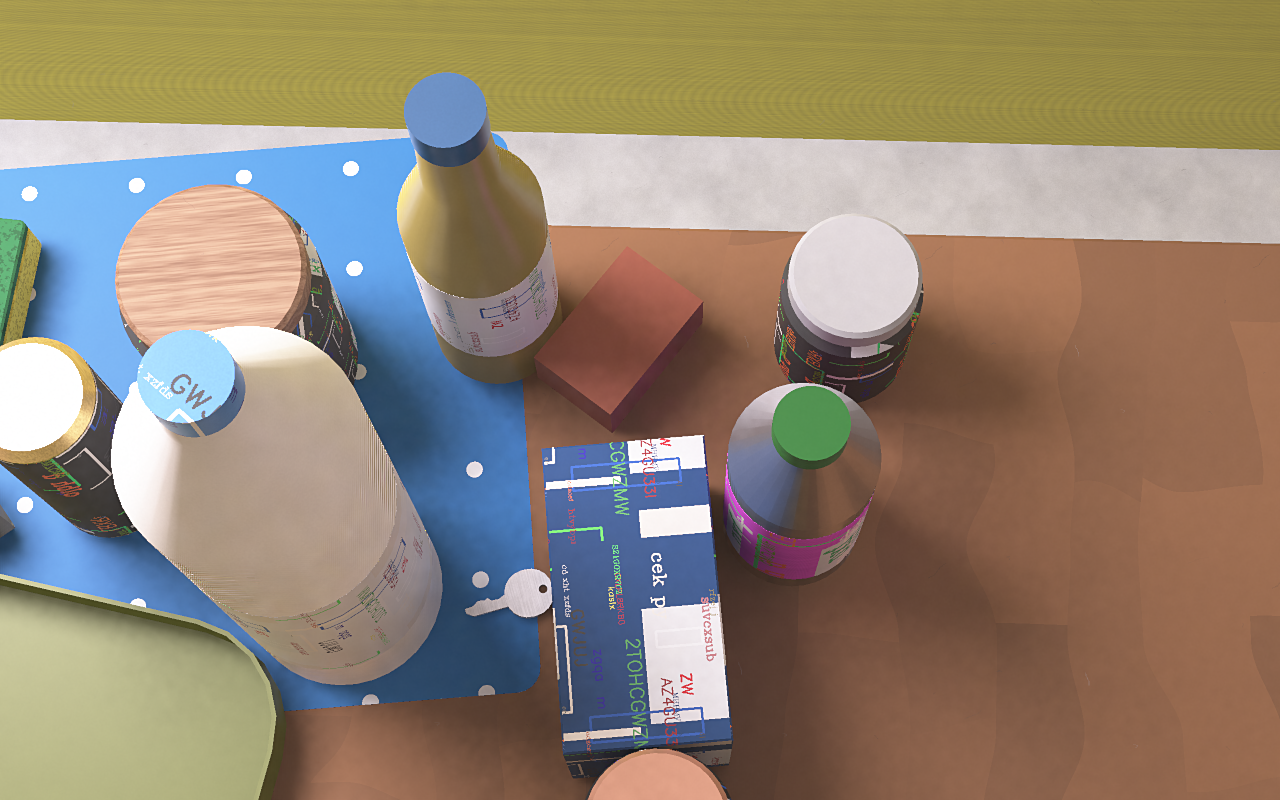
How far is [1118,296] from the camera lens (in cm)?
95.1

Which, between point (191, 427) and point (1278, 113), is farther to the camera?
point (1278, 113)

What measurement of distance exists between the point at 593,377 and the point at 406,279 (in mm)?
112

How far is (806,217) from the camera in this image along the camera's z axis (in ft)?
5.48

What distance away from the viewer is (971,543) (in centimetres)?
91.7

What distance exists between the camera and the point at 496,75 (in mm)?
1598

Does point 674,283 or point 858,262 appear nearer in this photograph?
point 858,262

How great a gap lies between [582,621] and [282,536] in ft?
0.61

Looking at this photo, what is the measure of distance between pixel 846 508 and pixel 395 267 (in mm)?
273

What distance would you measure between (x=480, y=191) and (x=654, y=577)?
0.581ft

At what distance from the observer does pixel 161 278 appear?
82.8 cm

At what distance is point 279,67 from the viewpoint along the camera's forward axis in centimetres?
159.8

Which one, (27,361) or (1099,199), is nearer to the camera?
(27,361)

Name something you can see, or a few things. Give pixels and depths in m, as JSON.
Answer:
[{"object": "key", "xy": [519, 596], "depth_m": 0.910}, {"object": "bottle", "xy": [799, 482], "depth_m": 0.794}]

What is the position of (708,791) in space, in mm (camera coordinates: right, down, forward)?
(27, 152, 783)

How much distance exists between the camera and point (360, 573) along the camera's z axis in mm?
749

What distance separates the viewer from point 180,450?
0.64 m

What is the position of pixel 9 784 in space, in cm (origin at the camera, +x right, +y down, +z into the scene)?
(-27.7, 16.9, 88.9)
